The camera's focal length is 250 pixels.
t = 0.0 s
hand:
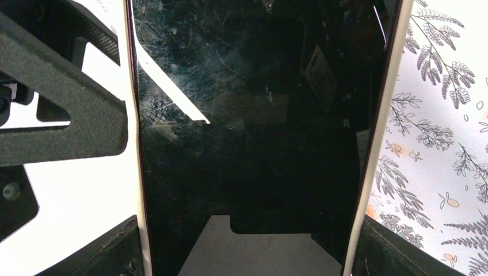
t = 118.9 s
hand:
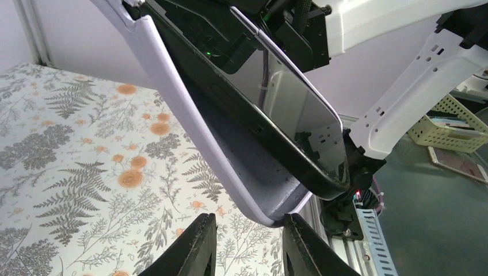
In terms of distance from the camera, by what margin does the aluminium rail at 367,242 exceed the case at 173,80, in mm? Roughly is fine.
394
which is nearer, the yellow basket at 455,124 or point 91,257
point 91,257
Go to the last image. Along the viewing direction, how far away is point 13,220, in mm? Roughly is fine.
360
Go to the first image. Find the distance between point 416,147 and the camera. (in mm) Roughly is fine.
211
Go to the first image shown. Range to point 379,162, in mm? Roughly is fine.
247
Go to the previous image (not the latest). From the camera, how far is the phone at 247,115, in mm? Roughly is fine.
79
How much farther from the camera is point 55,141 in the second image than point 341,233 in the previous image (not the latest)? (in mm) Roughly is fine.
387
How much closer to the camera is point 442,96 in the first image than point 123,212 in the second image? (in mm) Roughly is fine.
227
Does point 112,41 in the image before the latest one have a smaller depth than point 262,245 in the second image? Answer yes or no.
Yes.
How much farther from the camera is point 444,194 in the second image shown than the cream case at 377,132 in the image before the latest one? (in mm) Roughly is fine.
528
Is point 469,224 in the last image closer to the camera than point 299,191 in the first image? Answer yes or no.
No.
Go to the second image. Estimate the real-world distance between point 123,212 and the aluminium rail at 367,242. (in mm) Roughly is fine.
437
